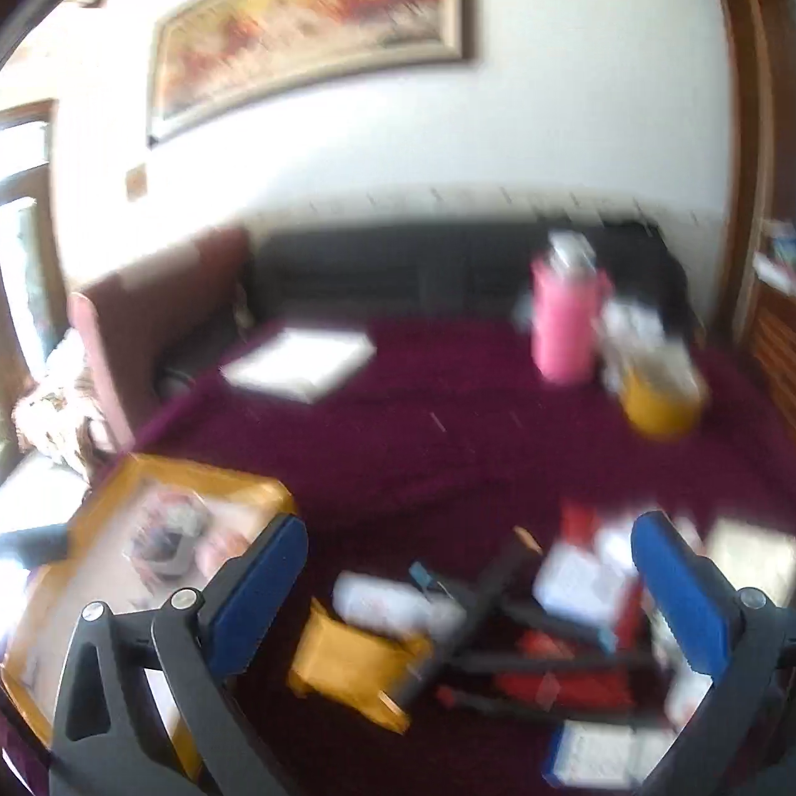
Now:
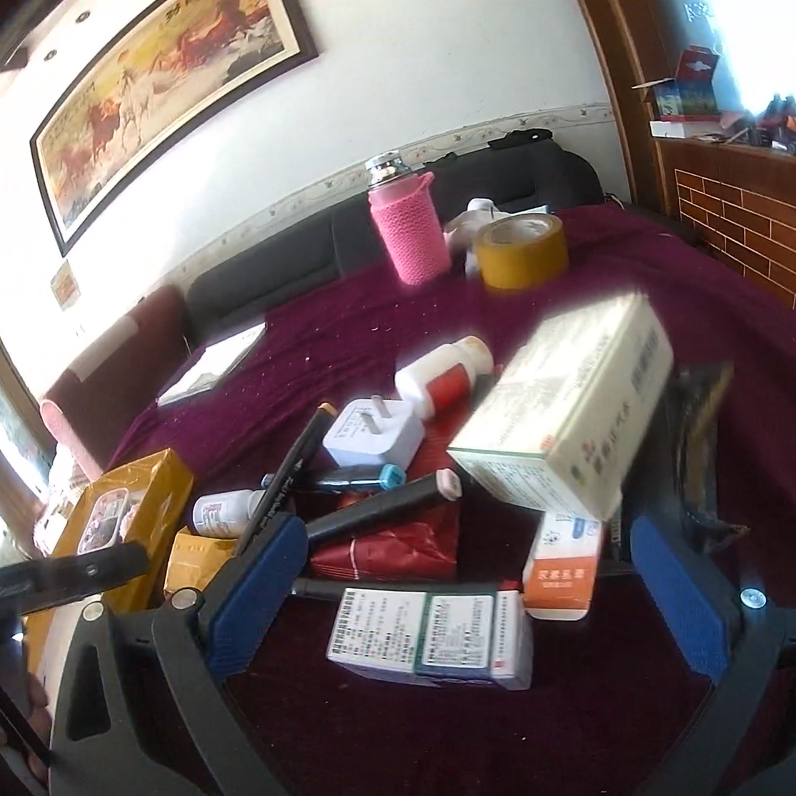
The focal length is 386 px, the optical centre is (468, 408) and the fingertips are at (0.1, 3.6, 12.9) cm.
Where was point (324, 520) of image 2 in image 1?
[543, 660]
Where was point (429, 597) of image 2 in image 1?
[635, 738]
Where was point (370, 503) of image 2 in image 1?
[590, 658]
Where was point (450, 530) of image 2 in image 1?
[632, 681]
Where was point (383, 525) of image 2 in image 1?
[591, 674]
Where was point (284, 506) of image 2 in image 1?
[482, 631]
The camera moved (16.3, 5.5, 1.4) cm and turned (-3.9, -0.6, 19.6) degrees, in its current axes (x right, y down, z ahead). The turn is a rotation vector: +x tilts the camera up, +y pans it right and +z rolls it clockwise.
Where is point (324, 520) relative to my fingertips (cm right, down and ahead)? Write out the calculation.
Match in image 1: (543, 660)
Lens distortion: too large to triangulate
Depth by eye: about 18.3 cm
Right of the camera: about -7.4 cm
Down from the camera: about 5.8 cm
Offset = (right, down, depth) - fingertips = (-7.4, 5.8, 18.3) - (0.1, 3.6, 12.9) = (-7.5, 2.2, 5.4) cm
If I closed now, would that point be between the fingertips? no
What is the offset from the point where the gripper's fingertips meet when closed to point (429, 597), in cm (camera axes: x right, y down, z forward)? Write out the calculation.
Match in image 1: (635, 738)
Lens distortion: too large to triangulate
Depth by eye: about 13.3 cm
Right of the camera: about -1.5 cm
Down from the camera: about 7.1 cm
Offset = (right, down, depth) - fingertips = (-1.5, 7.1, 13.3) - (0.1, 3.6, 12.9) = (-1.6, 3.5, 0.4) cm
If I closed now, would that point be between the fingertips? no
